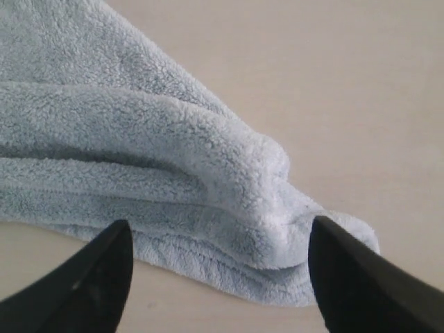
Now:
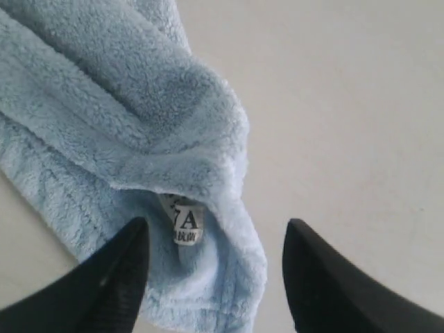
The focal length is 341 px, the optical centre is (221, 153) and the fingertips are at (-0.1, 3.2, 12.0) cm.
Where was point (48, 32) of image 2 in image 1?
[85, 151]
